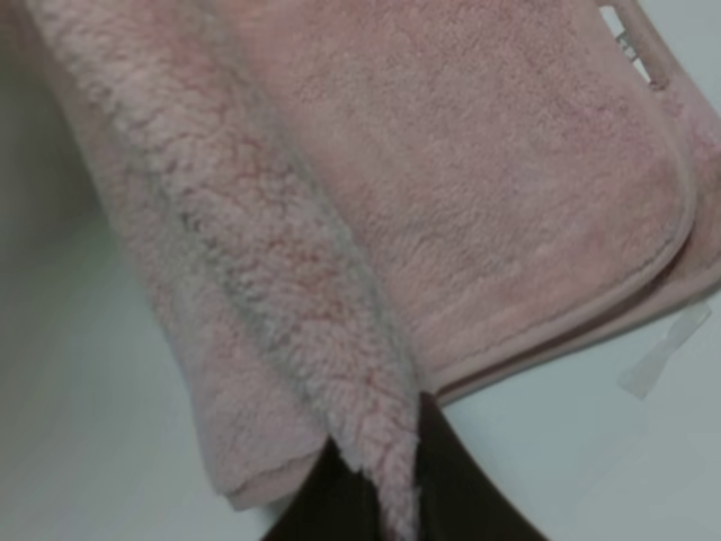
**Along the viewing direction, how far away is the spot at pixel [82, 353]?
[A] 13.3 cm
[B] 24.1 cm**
[B]

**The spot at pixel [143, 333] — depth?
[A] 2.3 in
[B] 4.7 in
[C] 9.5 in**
[C]

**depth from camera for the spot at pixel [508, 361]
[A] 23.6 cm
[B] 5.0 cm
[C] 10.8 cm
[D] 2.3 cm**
[A]

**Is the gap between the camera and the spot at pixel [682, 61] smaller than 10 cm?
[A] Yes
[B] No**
[B]

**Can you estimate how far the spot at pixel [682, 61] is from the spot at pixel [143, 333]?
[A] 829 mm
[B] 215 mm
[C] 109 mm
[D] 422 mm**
[B]

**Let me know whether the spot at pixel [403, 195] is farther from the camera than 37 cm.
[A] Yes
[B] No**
[B]

